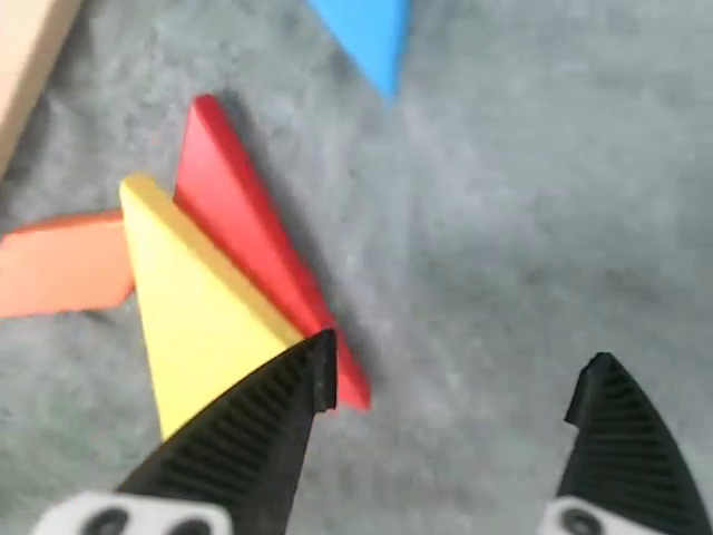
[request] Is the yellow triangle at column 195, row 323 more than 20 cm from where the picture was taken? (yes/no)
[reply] No.
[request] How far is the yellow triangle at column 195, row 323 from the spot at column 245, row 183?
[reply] 4.3 cm.
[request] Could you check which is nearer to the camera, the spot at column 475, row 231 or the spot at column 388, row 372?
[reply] The spot at column 475, row 231.
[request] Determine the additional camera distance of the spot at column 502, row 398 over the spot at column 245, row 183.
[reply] 3.2 cm.
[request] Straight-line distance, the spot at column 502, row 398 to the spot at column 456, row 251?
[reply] 5.5 cm.
